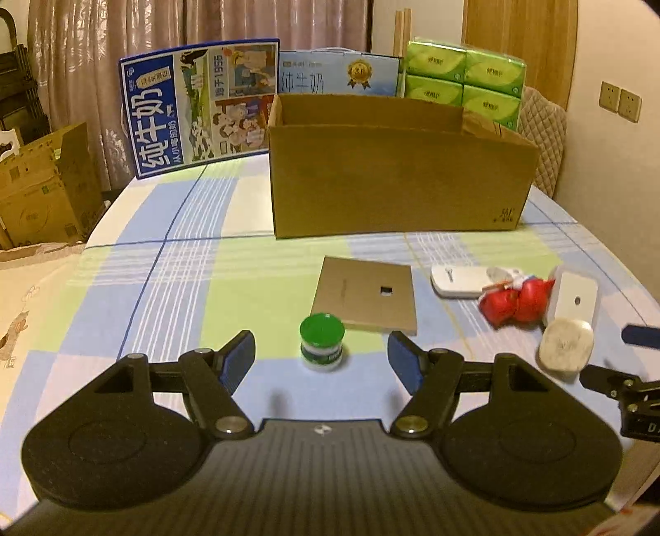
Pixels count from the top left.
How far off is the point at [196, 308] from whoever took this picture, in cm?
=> ~25.5 cm
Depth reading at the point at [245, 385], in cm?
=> ~19.9 cm
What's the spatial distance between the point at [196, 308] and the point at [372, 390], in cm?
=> ~16.4 cm
